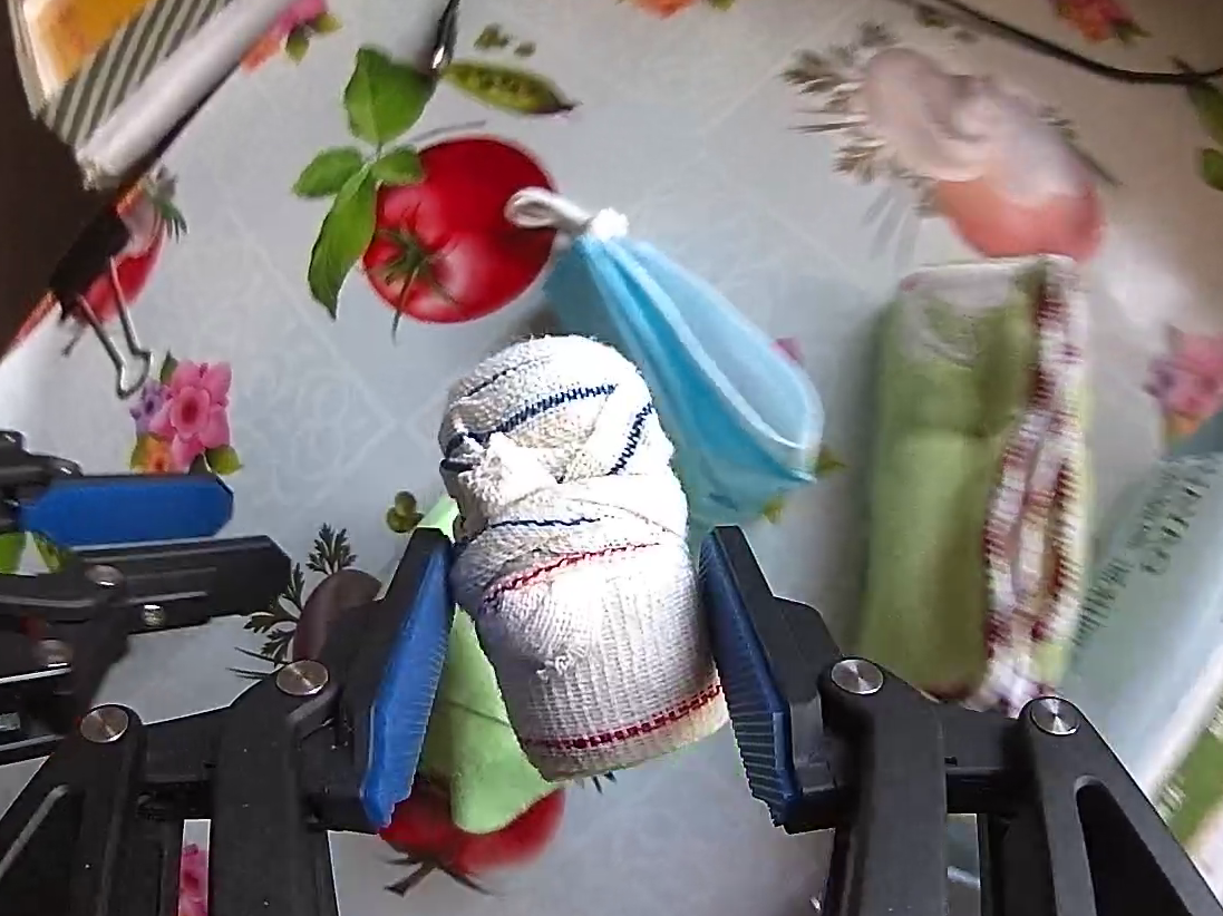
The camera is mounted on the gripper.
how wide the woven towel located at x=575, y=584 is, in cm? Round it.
4
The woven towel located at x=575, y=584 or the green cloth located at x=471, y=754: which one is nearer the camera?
woven towel
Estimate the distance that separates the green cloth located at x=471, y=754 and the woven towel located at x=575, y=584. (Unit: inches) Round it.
4
